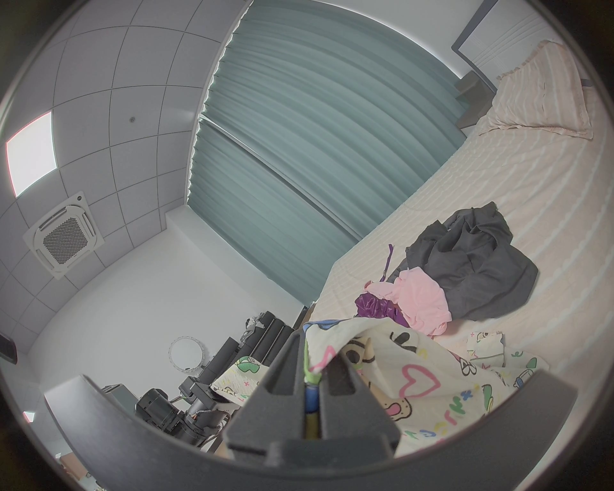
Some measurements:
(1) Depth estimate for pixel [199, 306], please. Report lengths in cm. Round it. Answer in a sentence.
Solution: Seen from the camera, pixel [199, 306] lies at a depth of 212cm.
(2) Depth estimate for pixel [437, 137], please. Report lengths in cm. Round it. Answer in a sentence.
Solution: Seen from the camera, pixel [437, 137] lies at a depth of 95cm.
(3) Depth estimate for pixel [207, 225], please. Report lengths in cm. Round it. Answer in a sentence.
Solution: Seen from the camera, pixel [207, 225] lies at a depth of 256cm.
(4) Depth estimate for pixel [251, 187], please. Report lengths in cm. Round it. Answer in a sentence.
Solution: Seen from the camera, pixel [251, 187] lies at a depth of 187cm.
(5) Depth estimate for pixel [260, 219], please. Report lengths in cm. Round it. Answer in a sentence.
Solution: Seen from the camera, pixel [260, 219] lies at a depth of 209cm.
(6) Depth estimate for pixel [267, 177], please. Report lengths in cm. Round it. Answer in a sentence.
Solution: Seen from the camera, pixel [267, 177] lies at a depth of 172cm.
